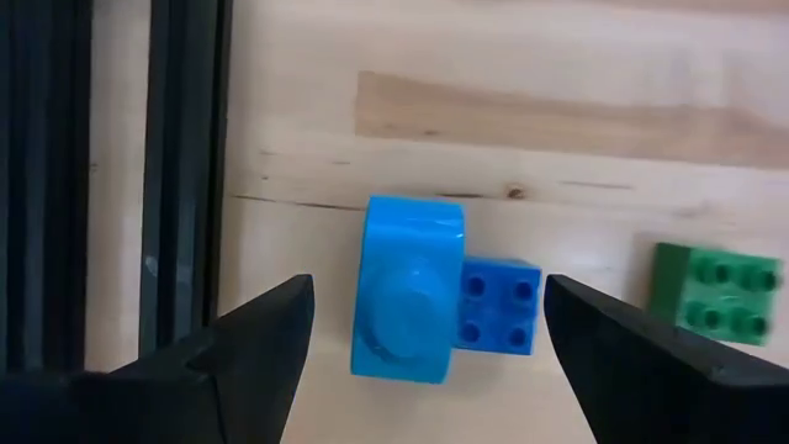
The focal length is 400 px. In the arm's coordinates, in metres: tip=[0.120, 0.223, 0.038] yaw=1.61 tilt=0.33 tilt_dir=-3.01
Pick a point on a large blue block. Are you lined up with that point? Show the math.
Large blue block: at (409, 306)
Where the gripper would land: (432, 290)
Gap right in the picture ≈ -0.006 m
Gap up in the picture ≈ -0.005 m
Picture right, in the arm's axes = (cos(yaw), sin(yaw)) = (cos(1.61), sin(1.61)) = (-0.039, 0.999)
Picture up, in the arm's axes = (-sin(yaw), cos(yaw)) = (-0.999, -0.039)
Move = gap right · picture right + gap up · picture up = -0.006 · (-0.039, 0.999) + (-0.005) · (-0.999, -0.039) = (0.005, -0.006) m
Goal = tip + move = (0.120, 0.223) + (0.005, -0.006) = (0.125, 0.217) m
Length of the move = √(0.005² + (-0.006)²) = 0.008 m
Lined up (within 0.02 m)? 0.008 < 0.02, so yes
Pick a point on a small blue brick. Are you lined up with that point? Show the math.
Small blue brick: at (501, 306)
Where the gripper would land: (432, 290)
Gap right in the picture ≈ 0.026 m
Gap up in the picture ≈ -0.010 m
Picture right, in the arm's axes = (cos(yaw), sin(yaw)) = (cos(1.61), sin(1.61)) = (-0.039, 0.999)
Picture up, in the arm's axes = (-sin(yaw), cos(yaw)) = (-0.999, -0.039)
Move = gap right · picture right + gap up · picture up = 0.026 · (-0.039, 0.999) + (-0.010) · (-0.999, -0.039) = (0.009, 0.026) m
Goal = tip + move = (0.120, 0.223) + (0.009, 0.026) = (0.129, 0.249) m
Length of the move = √(0.009² + 0.026²) = 0.028 m
Lined up (within 0.02 m)? 0.028 ≥ 0.02, so no
